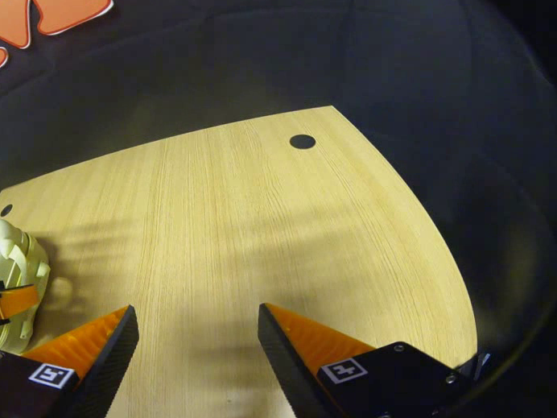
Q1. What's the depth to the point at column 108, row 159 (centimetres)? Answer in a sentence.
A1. The point at column 108, row 159 is at a depth of 54.6 centimetres.

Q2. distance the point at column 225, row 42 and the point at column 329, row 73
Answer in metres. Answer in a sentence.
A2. Measured in 3D, the distance from the point at column 225, row 42 to the point at column 329, row 73 is 0.262 metres.

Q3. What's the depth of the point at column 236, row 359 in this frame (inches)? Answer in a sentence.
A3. The camera is separated from the point at column 236, row 359 by 10.5 inches.

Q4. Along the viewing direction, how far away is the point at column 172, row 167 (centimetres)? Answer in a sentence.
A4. In camera coordinates, the point at column 172, row 167 has a depth of 51.0 centimetres.

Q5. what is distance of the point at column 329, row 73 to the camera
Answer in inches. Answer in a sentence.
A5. In camera coordinates, the point at column 329, row 73 has a depth of 21.1 inches.

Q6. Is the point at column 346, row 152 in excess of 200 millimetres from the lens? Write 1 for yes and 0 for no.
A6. 1

